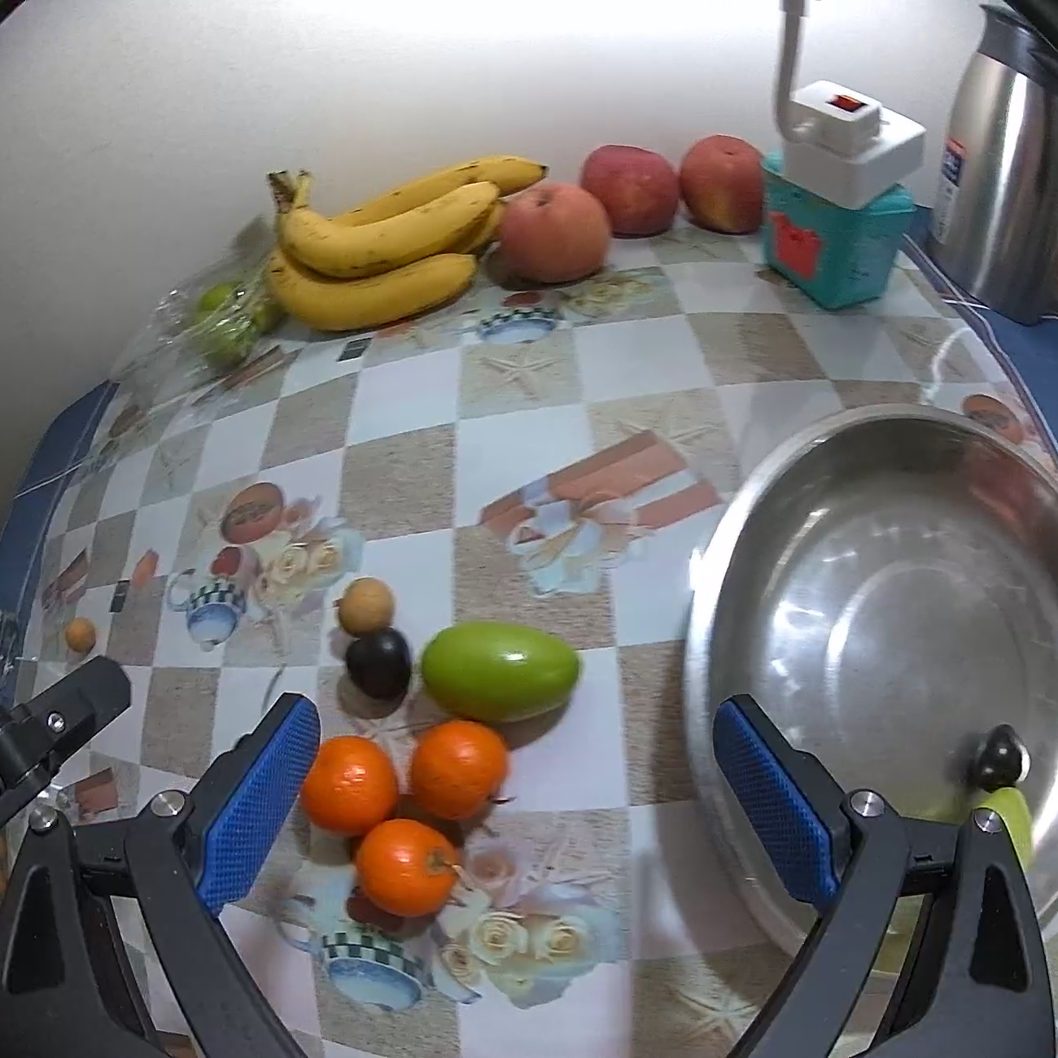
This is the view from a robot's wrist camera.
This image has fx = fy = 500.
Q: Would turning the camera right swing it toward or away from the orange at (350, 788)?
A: Away from
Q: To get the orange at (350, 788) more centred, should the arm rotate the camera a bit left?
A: Yes
